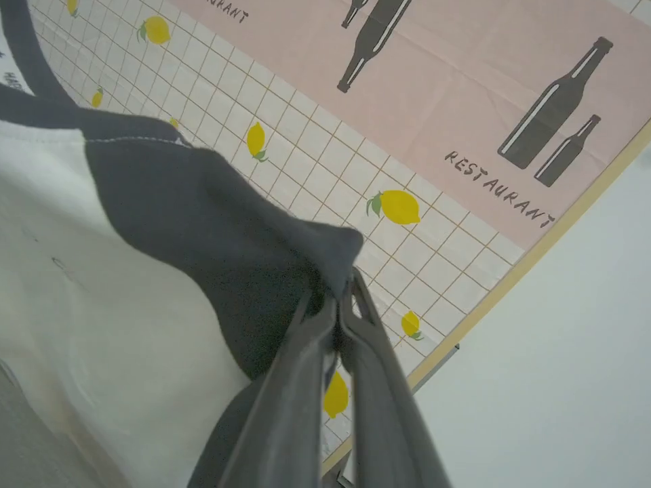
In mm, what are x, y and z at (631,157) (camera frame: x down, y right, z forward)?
(-112, 397, 421)

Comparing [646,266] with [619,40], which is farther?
[646,266]

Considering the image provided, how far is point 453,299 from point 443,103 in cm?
30.1

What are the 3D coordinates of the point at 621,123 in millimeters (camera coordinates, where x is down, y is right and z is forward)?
(-156, 382, 418)

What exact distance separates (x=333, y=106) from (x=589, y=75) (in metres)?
0.356

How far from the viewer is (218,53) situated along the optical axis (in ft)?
2.018

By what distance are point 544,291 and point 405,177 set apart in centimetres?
38.1

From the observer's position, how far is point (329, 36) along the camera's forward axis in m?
0.537

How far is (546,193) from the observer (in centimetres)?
46.3

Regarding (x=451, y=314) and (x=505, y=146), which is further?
(x=451, y=314)

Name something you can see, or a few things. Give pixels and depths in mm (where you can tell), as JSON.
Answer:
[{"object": "garment", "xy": [26, 224]}, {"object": "plain pale wall", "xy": [603, 339], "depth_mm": 628}]

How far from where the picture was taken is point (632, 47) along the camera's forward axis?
0.400 metres

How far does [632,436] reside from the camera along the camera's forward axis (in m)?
0.635

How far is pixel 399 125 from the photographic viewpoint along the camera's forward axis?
52.0 cm

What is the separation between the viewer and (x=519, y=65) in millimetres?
449

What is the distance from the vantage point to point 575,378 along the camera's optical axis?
65.6 centimetres

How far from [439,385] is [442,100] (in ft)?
1.970
